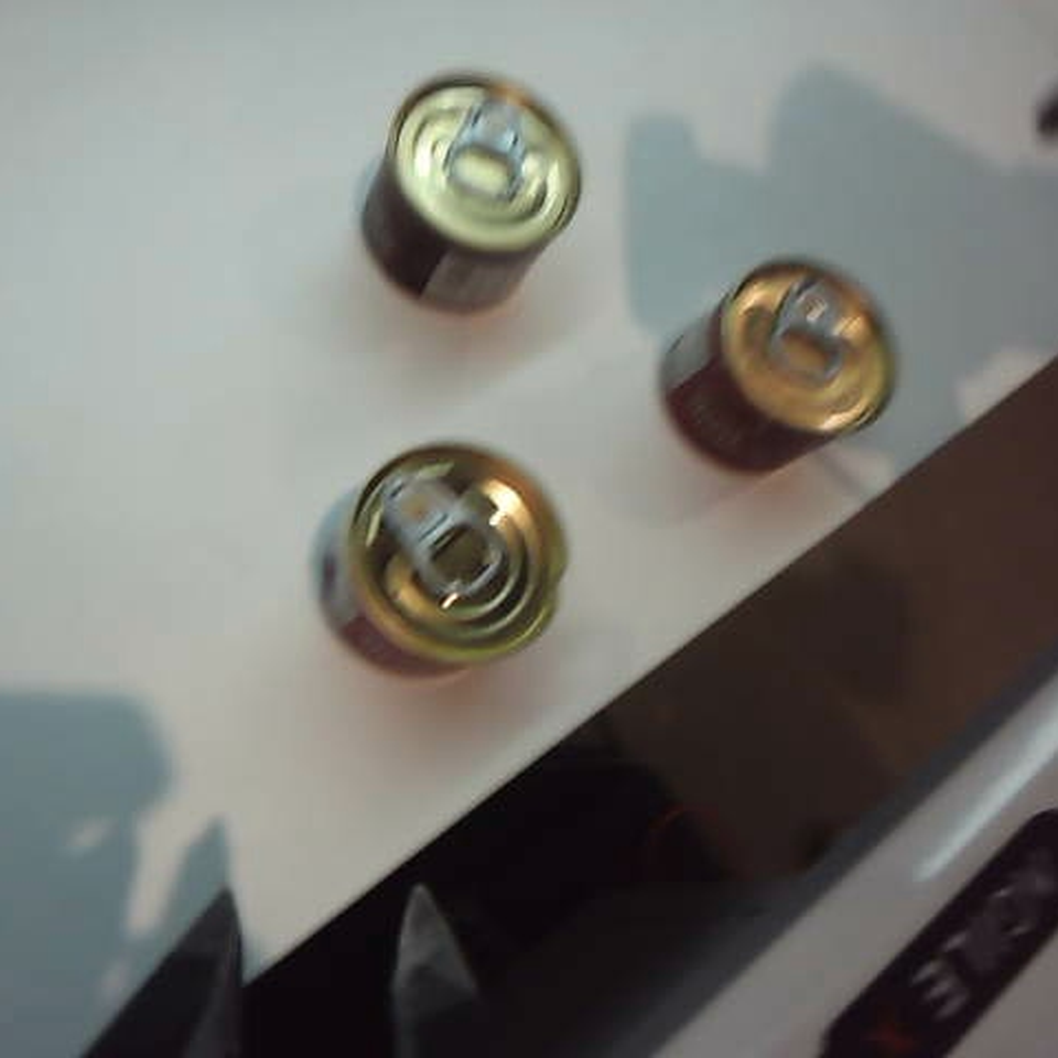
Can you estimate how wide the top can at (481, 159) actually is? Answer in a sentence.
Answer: I'd say 5 centimeters.
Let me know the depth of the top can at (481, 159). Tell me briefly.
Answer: Around 27 centimeters.
